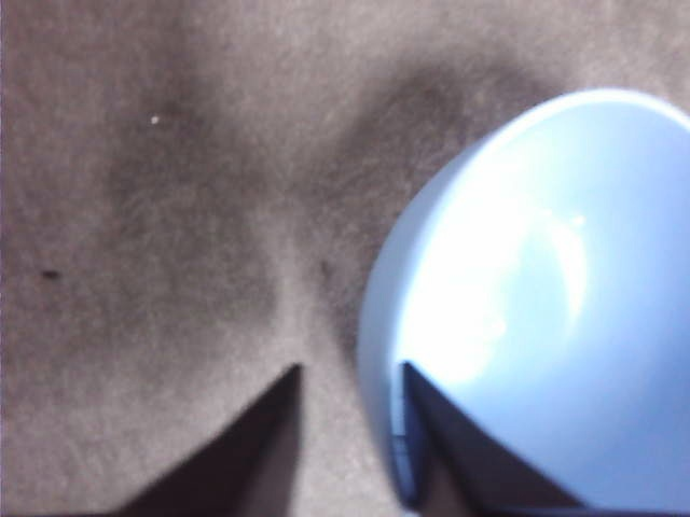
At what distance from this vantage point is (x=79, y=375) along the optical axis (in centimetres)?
12.9

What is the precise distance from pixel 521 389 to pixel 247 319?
0.310 feet

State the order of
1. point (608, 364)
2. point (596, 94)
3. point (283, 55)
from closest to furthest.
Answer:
point (596, 94) → point (283, 55) → point (608, 364)

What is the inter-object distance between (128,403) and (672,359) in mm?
173

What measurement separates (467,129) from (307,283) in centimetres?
8.0

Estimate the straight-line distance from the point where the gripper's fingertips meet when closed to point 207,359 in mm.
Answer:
48

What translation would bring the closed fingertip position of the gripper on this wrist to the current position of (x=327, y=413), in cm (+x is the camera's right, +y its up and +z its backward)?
(-0.9, -2.1, -3.6)

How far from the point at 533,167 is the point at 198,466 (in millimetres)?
124

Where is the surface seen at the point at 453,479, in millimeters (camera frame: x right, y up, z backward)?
(15, -33, -74)

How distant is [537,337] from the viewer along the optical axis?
17.0cm

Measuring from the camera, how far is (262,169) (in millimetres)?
146

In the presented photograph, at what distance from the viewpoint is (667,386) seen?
16.5cm

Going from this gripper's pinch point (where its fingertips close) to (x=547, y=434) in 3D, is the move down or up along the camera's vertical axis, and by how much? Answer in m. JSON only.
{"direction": "down", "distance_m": 0.029}

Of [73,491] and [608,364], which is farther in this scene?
[608,364]

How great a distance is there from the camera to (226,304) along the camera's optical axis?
5.68 inches

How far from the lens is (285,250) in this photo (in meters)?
0.15

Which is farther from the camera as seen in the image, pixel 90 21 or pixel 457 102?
pixel 457 102

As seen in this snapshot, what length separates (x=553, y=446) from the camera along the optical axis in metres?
0.16

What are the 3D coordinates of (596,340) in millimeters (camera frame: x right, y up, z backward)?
(86, -29, -173)

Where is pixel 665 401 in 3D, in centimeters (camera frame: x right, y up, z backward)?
(10.4, -4.8, -16.4)

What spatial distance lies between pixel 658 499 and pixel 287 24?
181 millimetres

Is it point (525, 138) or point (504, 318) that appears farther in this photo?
point (504, 318)

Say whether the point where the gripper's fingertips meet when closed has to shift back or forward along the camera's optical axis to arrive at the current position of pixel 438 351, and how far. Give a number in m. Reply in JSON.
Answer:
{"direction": "forward", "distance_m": 0.031}

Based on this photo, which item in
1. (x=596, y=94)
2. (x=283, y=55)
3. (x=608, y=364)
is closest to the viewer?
(x=596, y=94)

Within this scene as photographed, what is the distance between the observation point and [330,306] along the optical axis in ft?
0.52

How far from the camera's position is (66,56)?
0.407 feet

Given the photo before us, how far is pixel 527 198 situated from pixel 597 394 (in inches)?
2.86
